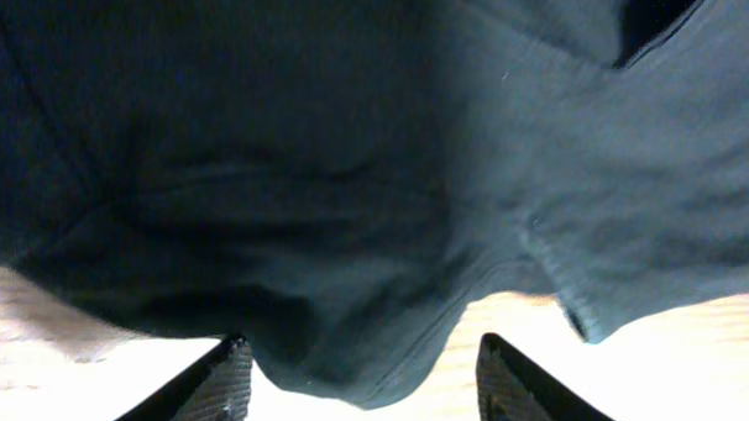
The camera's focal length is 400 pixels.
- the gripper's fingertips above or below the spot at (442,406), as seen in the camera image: above
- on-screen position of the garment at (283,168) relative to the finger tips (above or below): above
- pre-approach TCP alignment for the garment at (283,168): left 1.7 cm, up 3.8 cm
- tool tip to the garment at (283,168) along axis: 2.3 cm
